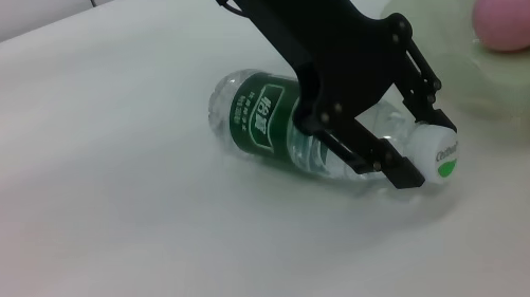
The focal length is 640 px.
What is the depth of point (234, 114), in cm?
43.0
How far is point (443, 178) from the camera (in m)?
0.374
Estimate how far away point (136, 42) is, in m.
0.718
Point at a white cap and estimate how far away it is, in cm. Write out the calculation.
Pixel: (433, 144)
Opposite edges: (433, 126), (433, 182)
Size in pixels = 182 − 126 = 56 px
True size ≈ 3.2 cm
Depth = focal length × true size ÷ size in pixels = 640 × 3.2 ÷ 56 = 36.6 cm
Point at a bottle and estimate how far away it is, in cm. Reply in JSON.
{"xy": [252, 104], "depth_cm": 42.3}
